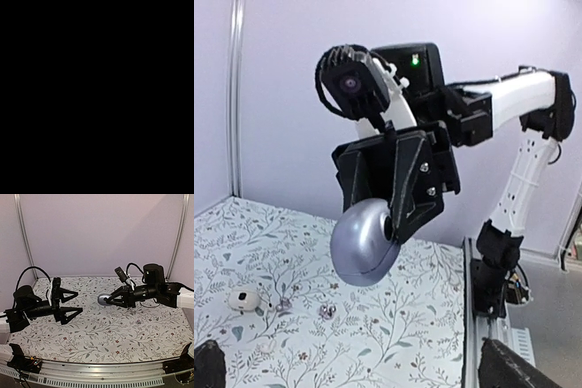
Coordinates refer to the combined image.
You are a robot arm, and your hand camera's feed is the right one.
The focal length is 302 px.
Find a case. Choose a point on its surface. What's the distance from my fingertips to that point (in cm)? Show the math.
Where the fingertips would meet: pixel (352, 360), depth ~ 9.4 cm
Case: pixel (363, 243), depth ~ 15.7 cm
Ahead = object depth - fingertip depth = 15.7 - 9.4 = 6.3 cm
Right of the fingertips ~ 0.6 cm
Down from the fingertips ~ -3.3 cm
Total distance = sqrt(ahead**2 + right**2 + down**2) = sqrt(6.3**2 + 0.6**2 + (-3.3)**2) = 7.1 cm
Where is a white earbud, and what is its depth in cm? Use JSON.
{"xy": [245, 301], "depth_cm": 47.4}
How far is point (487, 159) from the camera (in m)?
0.699
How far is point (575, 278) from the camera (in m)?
0.629
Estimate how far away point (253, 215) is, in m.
0.809
